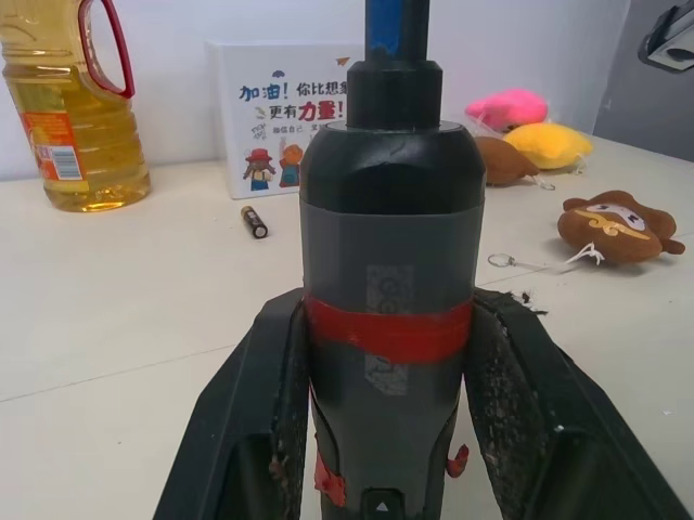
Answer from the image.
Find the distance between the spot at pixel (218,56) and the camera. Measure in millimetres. 387 mm.
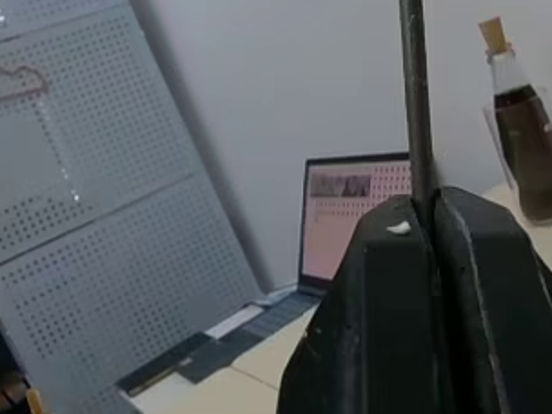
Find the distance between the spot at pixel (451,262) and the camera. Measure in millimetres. 78 mm.
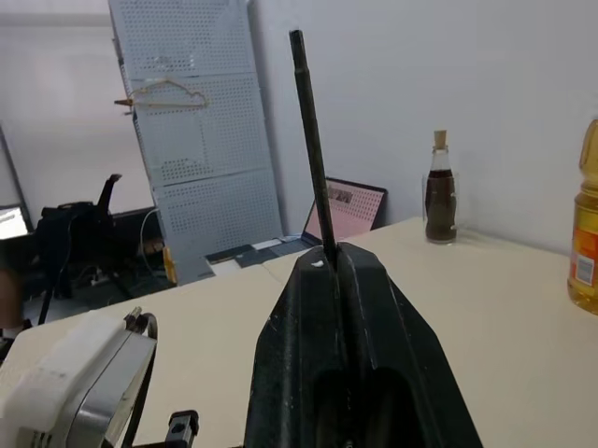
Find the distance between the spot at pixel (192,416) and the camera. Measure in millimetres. 172 mm.
